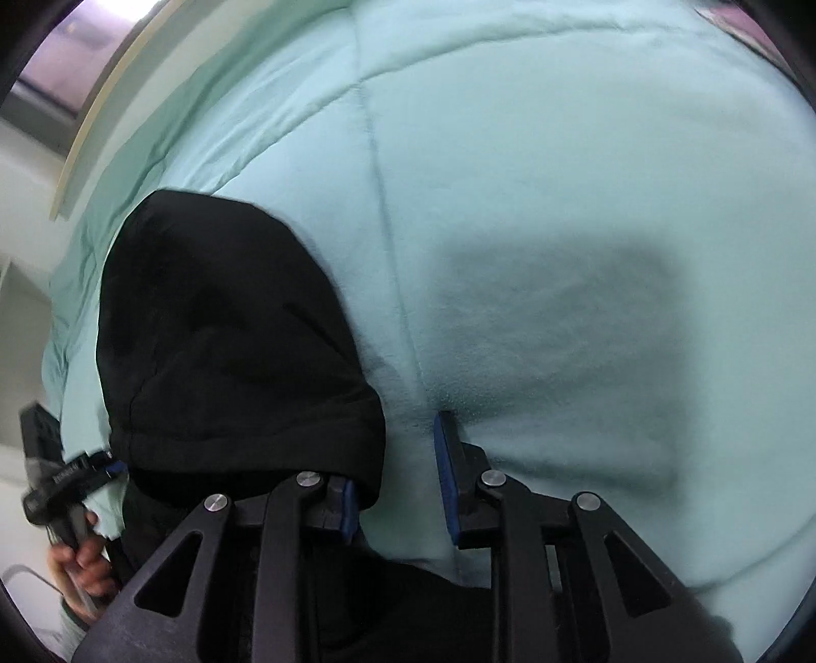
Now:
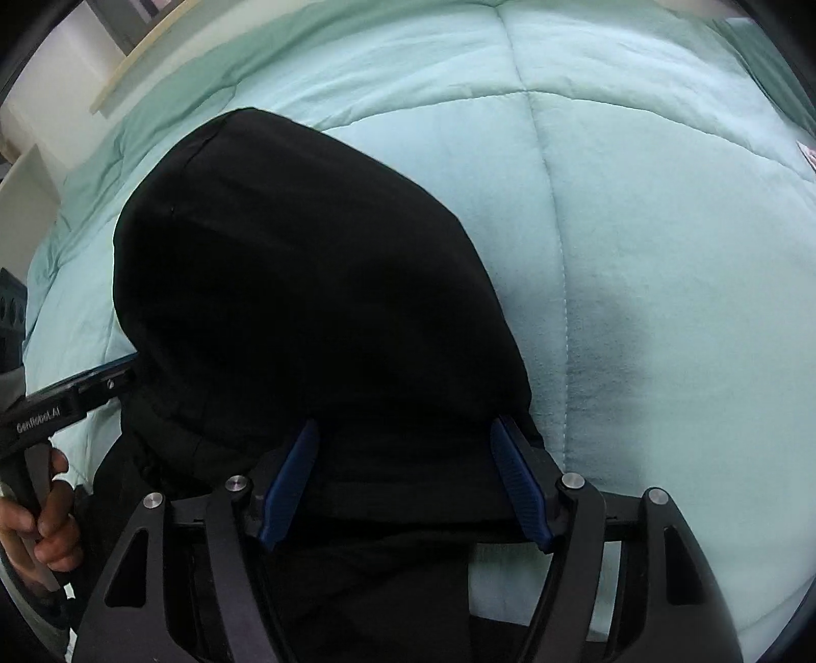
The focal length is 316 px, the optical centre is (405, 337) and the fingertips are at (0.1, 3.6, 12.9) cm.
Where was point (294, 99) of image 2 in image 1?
[200, 164]
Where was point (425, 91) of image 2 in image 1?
[285, 120]
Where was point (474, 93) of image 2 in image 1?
[319, 106]
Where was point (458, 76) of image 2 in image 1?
[309, 95]
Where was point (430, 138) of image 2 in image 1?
[288, 161]
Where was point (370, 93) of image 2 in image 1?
[252, 137]
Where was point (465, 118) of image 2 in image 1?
[312, 132]
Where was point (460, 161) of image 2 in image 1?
[307, 172]
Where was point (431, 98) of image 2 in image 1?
[290, 125]
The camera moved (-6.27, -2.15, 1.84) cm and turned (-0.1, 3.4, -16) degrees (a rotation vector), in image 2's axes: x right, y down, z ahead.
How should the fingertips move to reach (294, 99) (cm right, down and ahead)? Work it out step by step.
Match in image 1: (200, 164)
Lens distortion: too large to triangulate
Estimated depth: about 19.5 cm
Right of the camera: about -9.3 cm
Down from the camera: about -19.8 cm
From the fingertips = (right, down, depth) - fingertips = (-9.3, -19.8, 19.5) - (0.1, 3.6, 12.9) = (-9.4, -23.4, 6.6) cm
Would closing now pinch that exact spot? no
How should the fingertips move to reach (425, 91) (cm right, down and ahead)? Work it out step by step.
Match in image 1: (285, 120)
Lens distortion: too large to triangulate
Estimated depth: about 15.6 cm
Right of the camera: about 1.2 cm
Down from the camera: about -15.8 cm
From the fingertips = (right, down, depth) - fingertips = (1.2, -15.8, 15.6) - (0.1, 3.6, 12.9) = (1.1, -19.4, 2.7) cm
Would closing now pinch that exact spot? no
